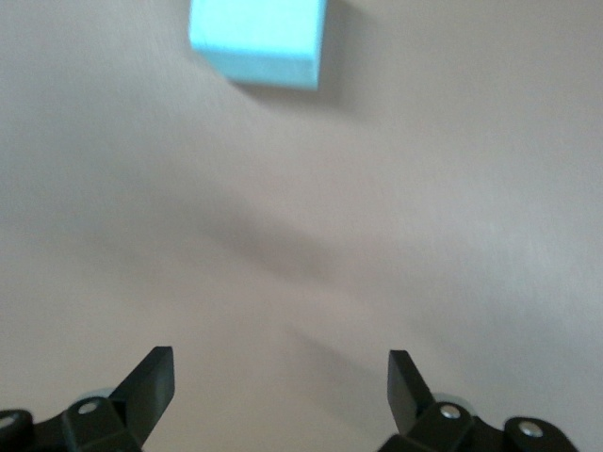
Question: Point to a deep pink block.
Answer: no deep pink block in view

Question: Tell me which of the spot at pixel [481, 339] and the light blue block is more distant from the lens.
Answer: spot at pixel [481, 339]

